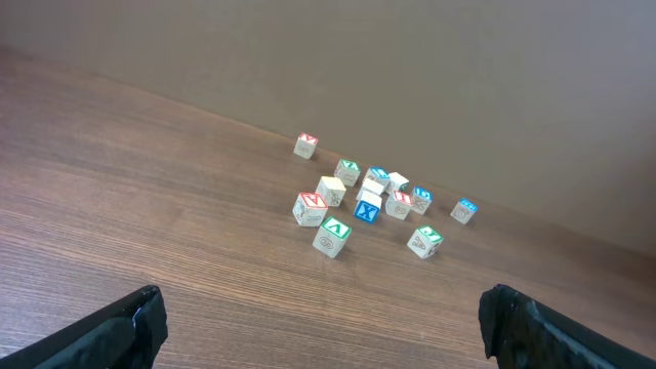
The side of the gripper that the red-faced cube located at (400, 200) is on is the right.
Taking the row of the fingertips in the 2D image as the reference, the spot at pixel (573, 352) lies below it.
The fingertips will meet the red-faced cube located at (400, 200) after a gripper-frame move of 10.7 cm right, 16.9 cm down and 37.0 cm forward.
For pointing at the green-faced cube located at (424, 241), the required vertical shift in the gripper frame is down.
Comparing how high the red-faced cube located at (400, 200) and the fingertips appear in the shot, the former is higher.
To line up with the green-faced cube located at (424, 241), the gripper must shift right.
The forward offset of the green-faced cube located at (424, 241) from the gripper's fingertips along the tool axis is 29.4 cm.
